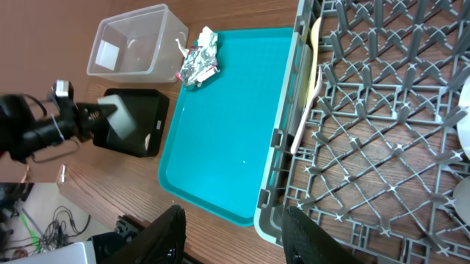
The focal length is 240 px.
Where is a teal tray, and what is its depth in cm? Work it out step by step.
Pixel: (211, 169)
Edge pixels: (203, 207), (241, 30)
Apparent span = sqrt((241 - 203)^2 + (207 - 30)^2) = 181 px
Real span: about 41.4 cm
Depth = focal length * real span / apparent span = 240 * 41.4 / 181 = 54.9 cm
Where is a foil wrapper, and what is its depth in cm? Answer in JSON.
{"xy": [200, 69], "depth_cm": 55.8}
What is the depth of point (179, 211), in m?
0.089
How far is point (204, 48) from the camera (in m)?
0.557
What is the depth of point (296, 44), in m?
0.379
